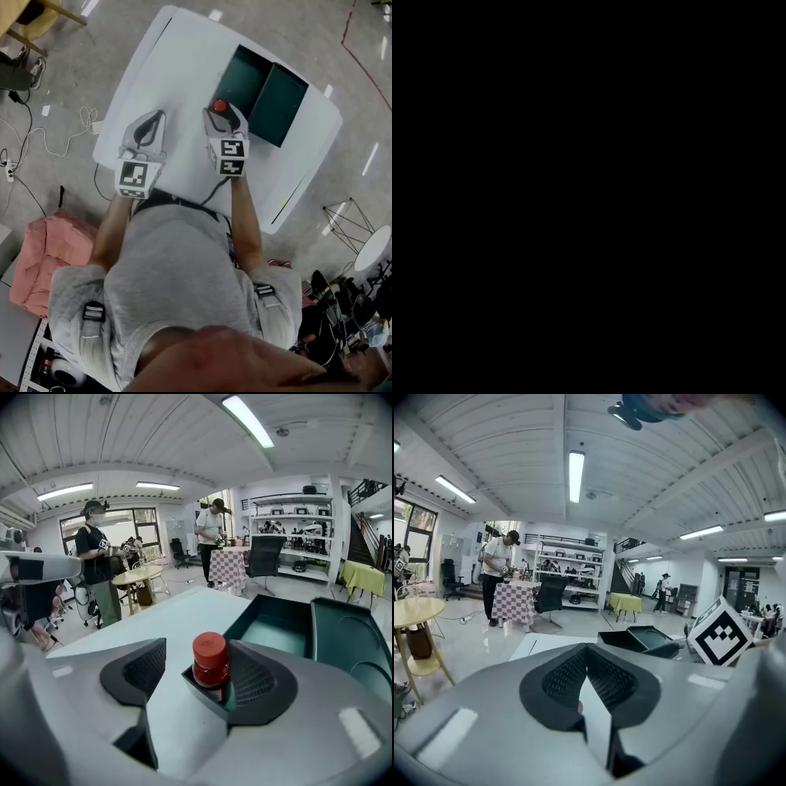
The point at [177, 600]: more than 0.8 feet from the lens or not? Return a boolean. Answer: True
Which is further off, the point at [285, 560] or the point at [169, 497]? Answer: The point at [169, 497].
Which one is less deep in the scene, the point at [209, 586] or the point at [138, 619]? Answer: The point at [138, 619].
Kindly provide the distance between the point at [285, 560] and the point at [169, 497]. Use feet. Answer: 16.4 feet.
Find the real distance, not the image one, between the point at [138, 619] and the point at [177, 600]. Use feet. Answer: 0.5 feet.
